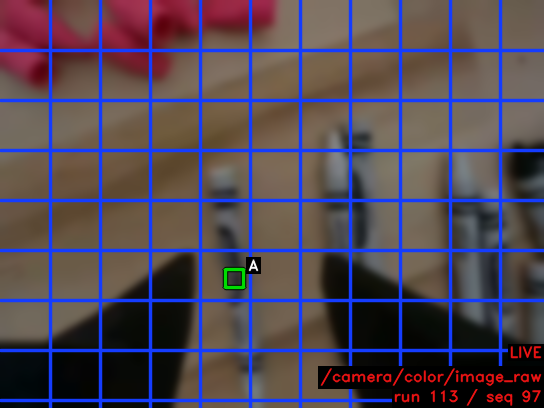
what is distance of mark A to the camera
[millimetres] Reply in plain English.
The distance between the lens and mark A is 131 mm.
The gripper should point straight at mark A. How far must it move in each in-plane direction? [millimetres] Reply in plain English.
The horizontal and vertical correction to target mark A is 8 mm left and 13 mm down.
